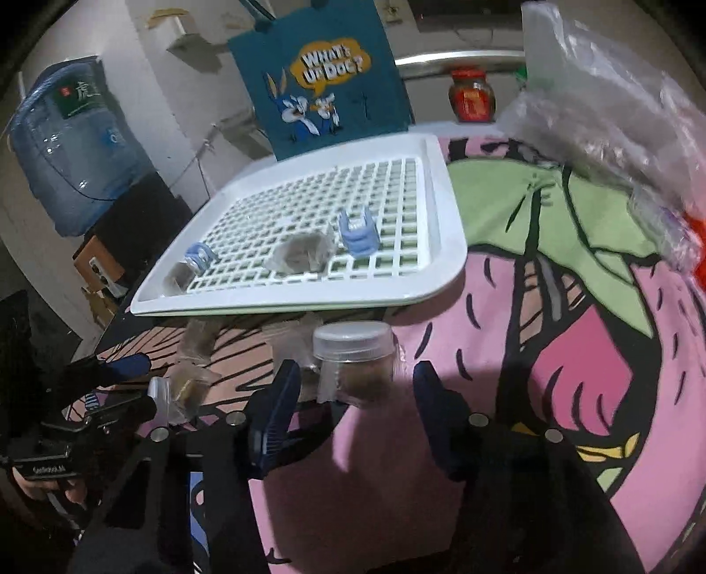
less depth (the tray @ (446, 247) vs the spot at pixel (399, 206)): tray @ (446, 247)
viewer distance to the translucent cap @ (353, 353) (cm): 11.8
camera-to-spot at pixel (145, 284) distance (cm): 23.4
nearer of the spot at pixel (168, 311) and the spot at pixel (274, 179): spot at pixel (168, 311)
